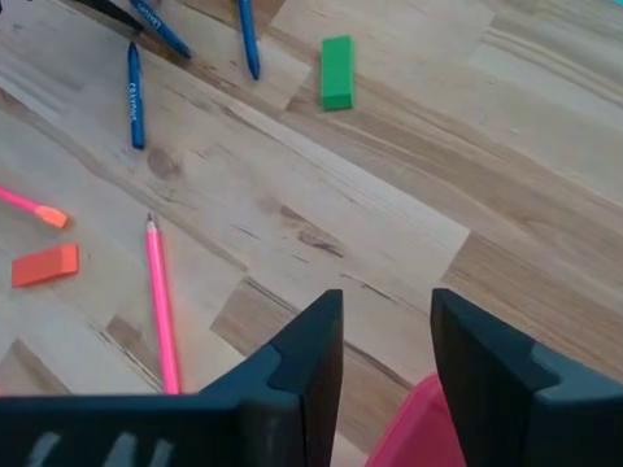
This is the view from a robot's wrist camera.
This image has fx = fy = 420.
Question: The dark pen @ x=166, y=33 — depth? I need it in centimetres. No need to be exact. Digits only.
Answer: 31

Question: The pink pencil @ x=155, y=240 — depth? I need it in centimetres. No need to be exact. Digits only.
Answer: 28

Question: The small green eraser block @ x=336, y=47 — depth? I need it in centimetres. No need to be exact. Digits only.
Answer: 27

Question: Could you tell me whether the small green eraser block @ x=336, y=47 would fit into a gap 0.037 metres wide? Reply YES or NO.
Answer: YES

